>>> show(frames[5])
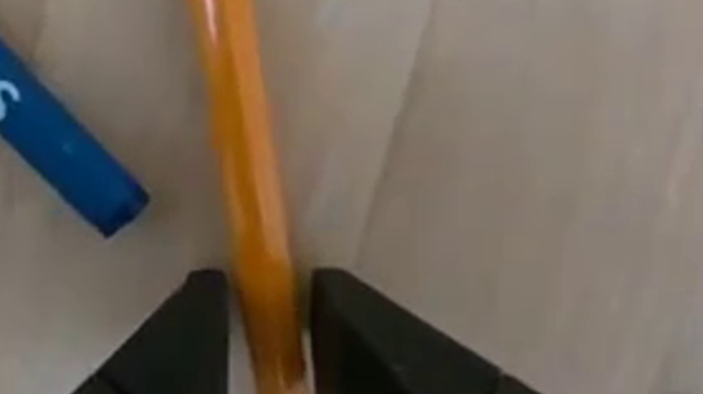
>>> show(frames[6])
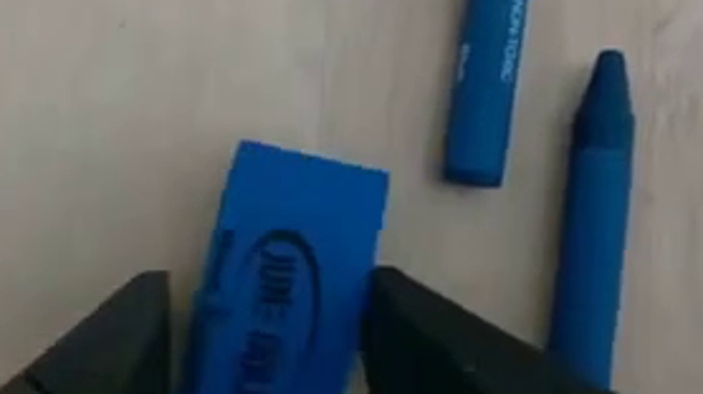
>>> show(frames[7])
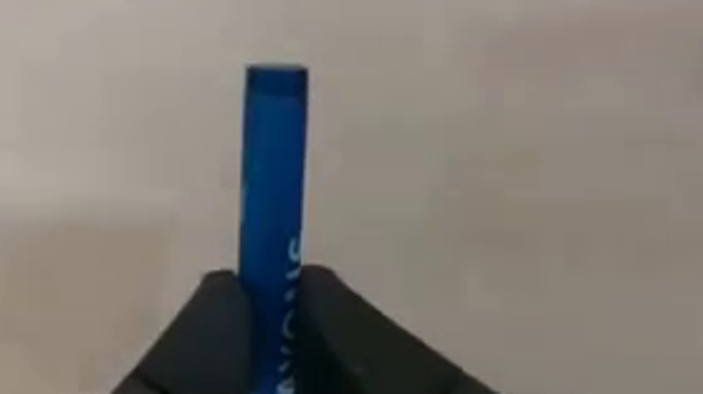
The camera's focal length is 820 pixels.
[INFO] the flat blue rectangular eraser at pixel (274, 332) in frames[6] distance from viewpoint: 9.0cm
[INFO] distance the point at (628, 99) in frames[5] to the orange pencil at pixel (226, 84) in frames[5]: 5.0cm
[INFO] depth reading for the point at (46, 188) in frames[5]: 9.6cm
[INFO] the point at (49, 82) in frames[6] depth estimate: 9.2cm
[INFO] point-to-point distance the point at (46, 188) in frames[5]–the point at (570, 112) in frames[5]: 6.5cm
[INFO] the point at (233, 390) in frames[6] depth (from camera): 8.9cm
